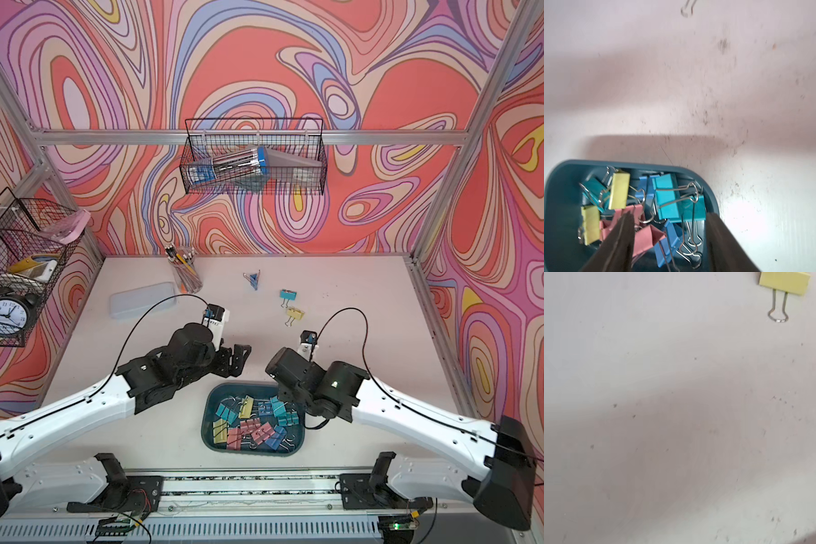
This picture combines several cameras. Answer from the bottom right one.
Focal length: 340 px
depth of the bare table at pixel <549, 395>
306 millimeters
Please compare pixel <660, 523> and pixel <553, 341> and say which is nearer to the camera.
Pixel <660, 523>
What depth does the camera see the yellow clip at pixel <784, 277> at?
330 millimeters
Let me know the depth of pixel <782, 428>.
294 millimeters
Is pixel <706, 385> more distant from the camera than 770 millimeters? Write 1 for yes and 0 for no.
0
What is the true 3D distance from the yellow clip at pixel <784, 277> to the bare table at pixel <549, 395>?
235 millimeters
What's the difference between how far pixel <701, 291> is and how far pixel <721, 428> is from the camera?
49 millimeters
